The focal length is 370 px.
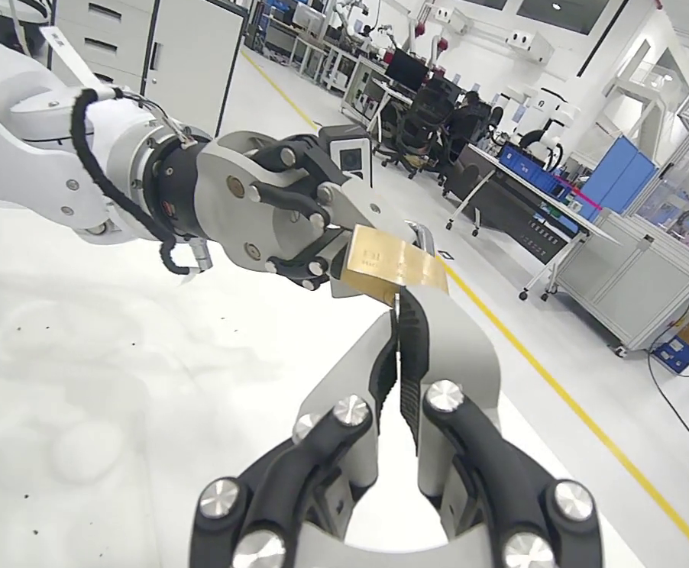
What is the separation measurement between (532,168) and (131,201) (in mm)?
3088

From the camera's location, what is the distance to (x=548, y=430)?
5.094 ft

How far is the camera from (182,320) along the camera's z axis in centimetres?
42.0

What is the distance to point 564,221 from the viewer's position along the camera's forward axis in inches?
104.07

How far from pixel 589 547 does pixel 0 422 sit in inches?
15.14

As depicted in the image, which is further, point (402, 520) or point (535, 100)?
point (535, 100)

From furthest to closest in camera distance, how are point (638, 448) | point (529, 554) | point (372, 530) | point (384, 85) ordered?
point (384, 85)
point (638, 448)
point (372, 530)
point (529, 554)

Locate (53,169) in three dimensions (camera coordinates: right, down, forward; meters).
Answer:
(-0.179, -0.071, 0.236)

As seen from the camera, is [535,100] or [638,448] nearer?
[638,448]

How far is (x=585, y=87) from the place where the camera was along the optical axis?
5.128 m

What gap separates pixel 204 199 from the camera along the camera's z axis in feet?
0.755

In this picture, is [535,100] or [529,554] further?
[535,100]

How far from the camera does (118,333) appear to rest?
1.241 feet

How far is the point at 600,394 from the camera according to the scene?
196.5cm

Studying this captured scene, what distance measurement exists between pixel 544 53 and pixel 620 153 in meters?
1.996

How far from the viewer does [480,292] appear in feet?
8.207

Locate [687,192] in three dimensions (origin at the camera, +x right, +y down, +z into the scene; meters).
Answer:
(2.602, -0.716, 2.445)

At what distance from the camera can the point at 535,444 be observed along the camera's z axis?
44.0cm

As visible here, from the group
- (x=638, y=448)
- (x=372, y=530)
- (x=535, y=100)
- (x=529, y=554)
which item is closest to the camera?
(x=529, y=554)

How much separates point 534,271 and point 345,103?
13.247ft

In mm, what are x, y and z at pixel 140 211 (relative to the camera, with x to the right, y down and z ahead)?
(-135, -49, 257)

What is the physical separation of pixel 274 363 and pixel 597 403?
2207 millimetres

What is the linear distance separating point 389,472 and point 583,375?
7.530ft
